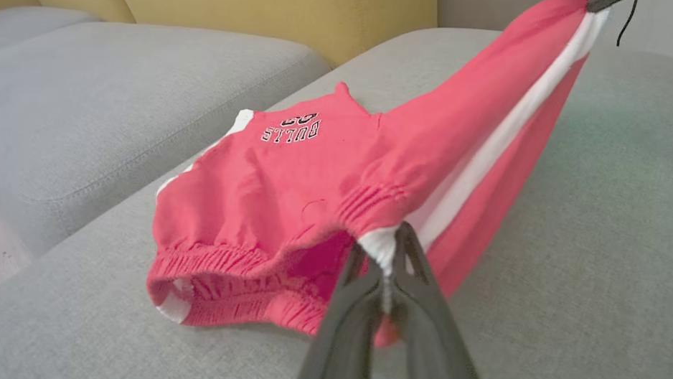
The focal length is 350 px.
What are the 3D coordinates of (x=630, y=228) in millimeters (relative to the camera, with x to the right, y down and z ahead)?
(209, 27, 219)

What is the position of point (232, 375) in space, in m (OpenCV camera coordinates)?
(-0.055, 0.099, 0.190)

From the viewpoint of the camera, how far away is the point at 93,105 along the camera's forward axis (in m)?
0.598

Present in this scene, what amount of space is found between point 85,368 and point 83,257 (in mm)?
118

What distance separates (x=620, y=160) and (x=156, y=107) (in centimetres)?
60.6

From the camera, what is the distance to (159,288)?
0.673 ft

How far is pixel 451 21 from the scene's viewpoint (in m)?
0.849

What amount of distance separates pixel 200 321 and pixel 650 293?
0.275 m

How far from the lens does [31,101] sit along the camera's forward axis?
66.8 centimetres

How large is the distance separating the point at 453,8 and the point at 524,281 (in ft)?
2.683

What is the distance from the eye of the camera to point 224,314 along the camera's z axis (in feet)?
0.690

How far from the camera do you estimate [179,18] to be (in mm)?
1142

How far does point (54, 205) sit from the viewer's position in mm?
473

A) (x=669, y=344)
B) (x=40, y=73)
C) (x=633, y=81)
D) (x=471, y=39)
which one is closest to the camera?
(x=669, y=344)

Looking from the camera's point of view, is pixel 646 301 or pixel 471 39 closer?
pixel 646 301

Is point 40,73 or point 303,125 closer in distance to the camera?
point 303,125

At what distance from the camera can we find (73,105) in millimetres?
612
